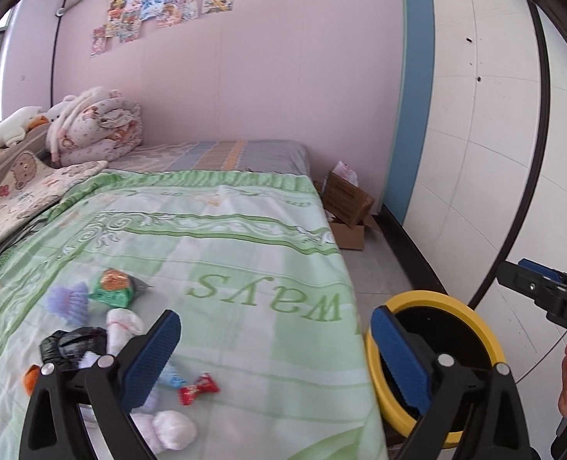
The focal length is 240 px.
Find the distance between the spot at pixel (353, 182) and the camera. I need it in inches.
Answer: 54 inches
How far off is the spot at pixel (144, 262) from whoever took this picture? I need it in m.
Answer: 0.36 meters
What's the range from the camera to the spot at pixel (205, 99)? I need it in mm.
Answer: 1366 millimeters
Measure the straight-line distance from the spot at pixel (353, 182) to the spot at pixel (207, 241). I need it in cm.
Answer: 113 centimeters
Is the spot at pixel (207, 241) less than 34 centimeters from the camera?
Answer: no
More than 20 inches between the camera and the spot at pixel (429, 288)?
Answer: yes
